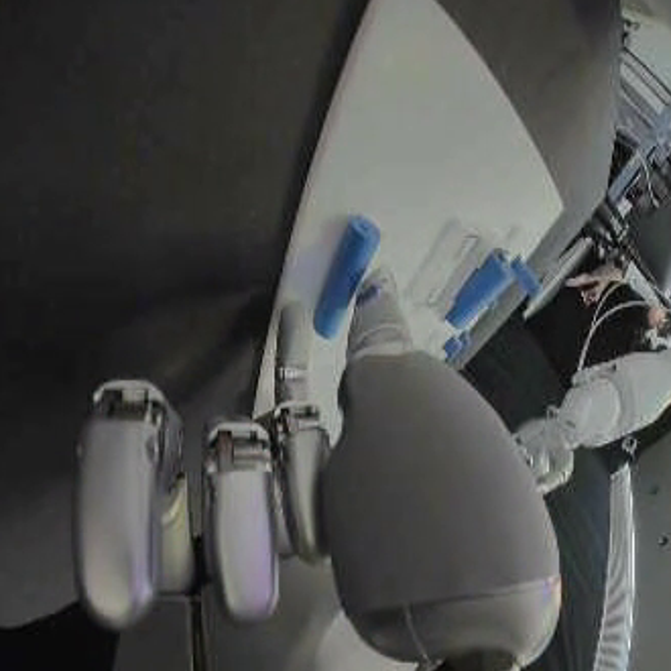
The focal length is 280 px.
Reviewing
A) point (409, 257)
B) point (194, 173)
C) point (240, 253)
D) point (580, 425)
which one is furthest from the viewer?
point (580, 425)

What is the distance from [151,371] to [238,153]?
8.1 cm

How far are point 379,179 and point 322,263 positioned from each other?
0.039 m

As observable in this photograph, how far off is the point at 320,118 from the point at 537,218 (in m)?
0.286

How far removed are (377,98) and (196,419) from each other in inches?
6.11

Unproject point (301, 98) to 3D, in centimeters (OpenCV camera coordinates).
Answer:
(-1.0, -5.9, 7.4)

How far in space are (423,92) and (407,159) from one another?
25mm

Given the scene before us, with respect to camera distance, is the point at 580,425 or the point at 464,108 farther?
the point at 580,425

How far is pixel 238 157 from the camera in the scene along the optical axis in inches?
2.99

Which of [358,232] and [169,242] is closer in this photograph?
[169,242]

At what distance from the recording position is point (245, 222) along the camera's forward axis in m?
0.092

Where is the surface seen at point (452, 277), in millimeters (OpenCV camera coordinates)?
(83, -35, 184)

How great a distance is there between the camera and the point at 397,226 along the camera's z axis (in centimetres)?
13.6

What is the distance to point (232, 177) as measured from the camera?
0.260 feet

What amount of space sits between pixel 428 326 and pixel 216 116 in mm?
241

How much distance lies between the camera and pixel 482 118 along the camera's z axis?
0.114 m

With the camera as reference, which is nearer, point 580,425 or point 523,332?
point 580,425

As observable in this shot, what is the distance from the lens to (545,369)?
6.579 feet

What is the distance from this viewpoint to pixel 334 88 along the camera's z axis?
7.7 cm

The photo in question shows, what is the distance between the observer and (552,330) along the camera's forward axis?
202.0cm

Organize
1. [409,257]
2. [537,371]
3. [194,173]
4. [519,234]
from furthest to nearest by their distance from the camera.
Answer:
[537,371]
[519,234]
[409,257]
[194,173]

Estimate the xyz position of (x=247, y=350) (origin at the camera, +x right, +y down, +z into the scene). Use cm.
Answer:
(-4.6, 0.6, 13.9)

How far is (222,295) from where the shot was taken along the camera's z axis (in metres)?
0.107
